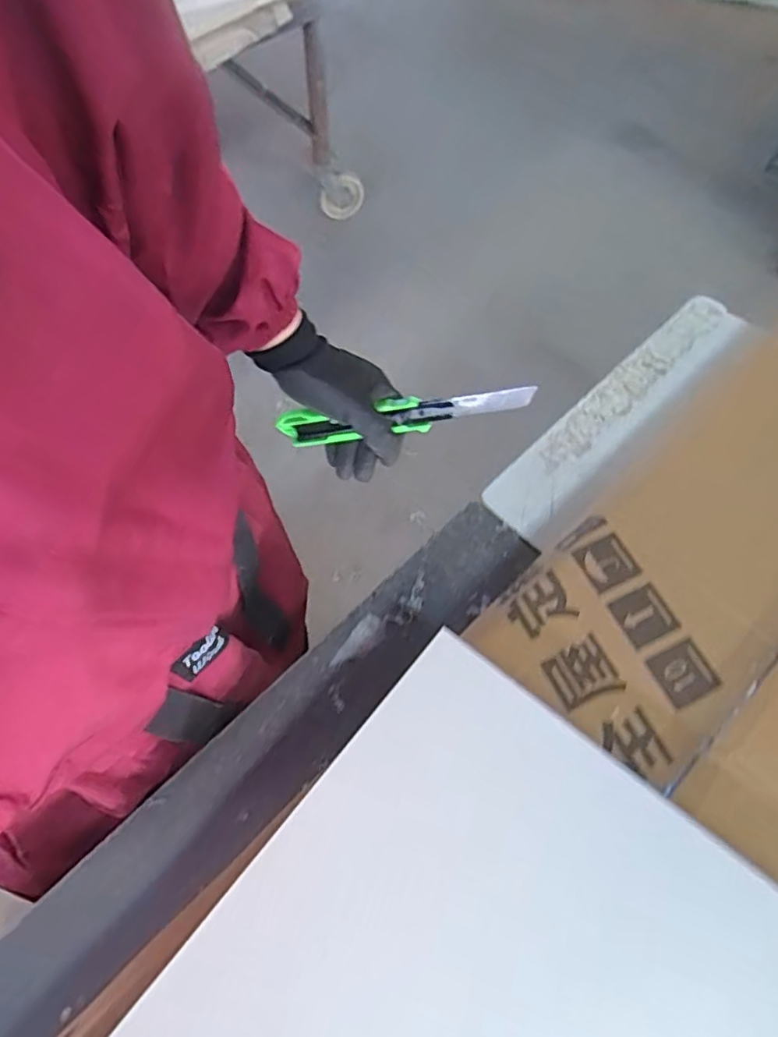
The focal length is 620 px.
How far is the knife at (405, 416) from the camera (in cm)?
51.0
